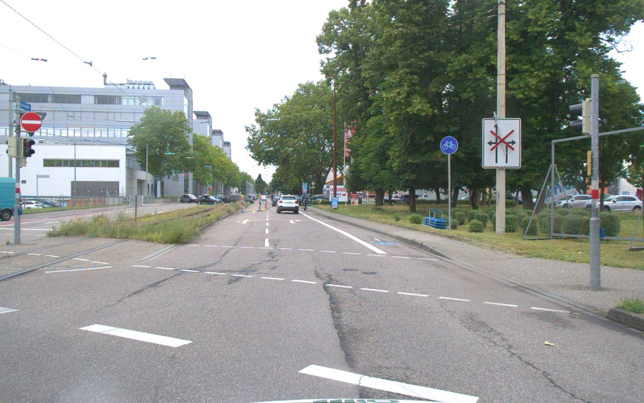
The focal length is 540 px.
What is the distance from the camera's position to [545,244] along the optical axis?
13.9 metres

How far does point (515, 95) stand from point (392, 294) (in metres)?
30.8

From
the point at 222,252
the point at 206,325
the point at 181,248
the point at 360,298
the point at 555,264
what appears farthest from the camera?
the point at 181,248

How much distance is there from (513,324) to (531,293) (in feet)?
7.79

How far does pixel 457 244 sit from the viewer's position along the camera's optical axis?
49.3 feet

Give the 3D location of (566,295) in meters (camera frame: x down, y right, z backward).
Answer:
(1.45, 3.74, -8.50)

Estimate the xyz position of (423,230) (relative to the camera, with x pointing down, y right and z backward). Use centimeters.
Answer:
(111, 350, -1973)

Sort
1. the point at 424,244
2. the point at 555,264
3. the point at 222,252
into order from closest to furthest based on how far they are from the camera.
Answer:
the point at 555,264
the point at 222,252
the point at 424,244

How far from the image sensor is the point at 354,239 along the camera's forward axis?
17.3m

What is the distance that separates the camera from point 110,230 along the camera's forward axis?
1910cm

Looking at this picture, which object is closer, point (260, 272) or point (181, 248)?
point (260, 272)

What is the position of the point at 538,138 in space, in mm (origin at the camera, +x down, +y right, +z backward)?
(-3681, 13706, -35091)

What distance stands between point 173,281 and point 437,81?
30376 millimetres

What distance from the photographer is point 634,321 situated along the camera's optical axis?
677cm

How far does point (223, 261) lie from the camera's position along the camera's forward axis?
11789 mm

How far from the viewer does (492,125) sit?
18.2m

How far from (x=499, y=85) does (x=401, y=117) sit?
7134mm

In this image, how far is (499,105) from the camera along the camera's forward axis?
37.5 meters

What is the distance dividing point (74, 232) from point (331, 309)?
1616cm

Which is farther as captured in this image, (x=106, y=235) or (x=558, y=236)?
(x=106, y=235)

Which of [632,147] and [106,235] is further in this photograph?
[632,147]

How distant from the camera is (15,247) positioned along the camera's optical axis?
47.8ft

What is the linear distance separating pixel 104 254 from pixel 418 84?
31.4 meters
